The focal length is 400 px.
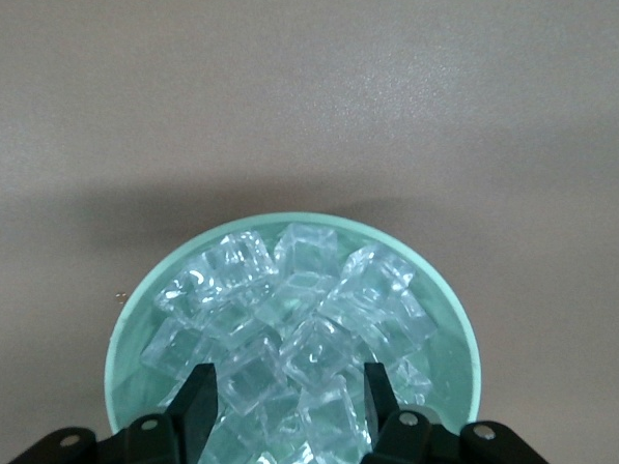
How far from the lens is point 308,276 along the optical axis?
158 millimetres

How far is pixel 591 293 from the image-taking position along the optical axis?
0.196 meters

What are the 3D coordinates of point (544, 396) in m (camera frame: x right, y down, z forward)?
(0.124, 0.087, 0.207)

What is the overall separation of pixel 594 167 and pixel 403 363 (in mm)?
128

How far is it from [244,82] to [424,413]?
0.148 metres

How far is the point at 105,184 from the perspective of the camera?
0.603 feet

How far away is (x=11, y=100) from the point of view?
0.176 m

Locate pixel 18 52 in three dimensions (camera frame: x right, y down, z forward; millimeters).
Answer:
(-125, -77, 173)

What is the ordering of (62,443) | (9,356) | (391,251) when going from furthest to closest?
(9,356), (391,251), (62,443)

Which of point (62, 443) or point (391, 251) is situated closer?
point (62, 443)

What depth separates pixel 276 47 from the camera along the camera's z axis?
0.173 metres

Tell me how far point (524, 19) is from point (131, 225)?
7.80 inches

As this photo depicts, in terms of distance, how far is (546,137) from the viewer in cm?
18.1

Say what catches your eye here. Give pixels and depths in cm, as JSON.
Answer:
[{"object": "pale green bowl", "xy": [127, 338], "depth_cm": 14.4}]

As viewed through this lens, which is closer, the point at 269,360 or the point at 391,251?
the point at 391,251

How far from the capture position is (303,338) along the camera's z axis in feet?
0.542

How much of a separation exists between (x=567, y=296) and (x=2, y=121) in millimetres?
277

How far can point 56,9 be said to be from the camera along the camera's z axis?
17.0cm
